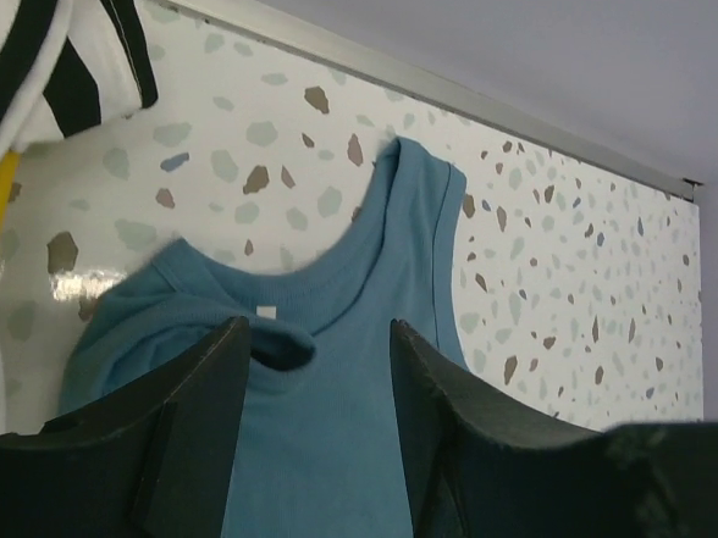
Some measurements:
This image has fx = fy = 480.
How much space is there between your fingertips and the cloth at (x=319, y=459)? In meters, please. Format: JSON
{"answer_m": 0.169}
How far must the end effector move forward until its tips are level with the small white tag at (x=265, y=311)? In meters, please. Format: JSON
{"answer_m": 0.072}
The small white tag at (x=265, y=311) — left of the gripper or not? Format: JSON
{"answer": true}
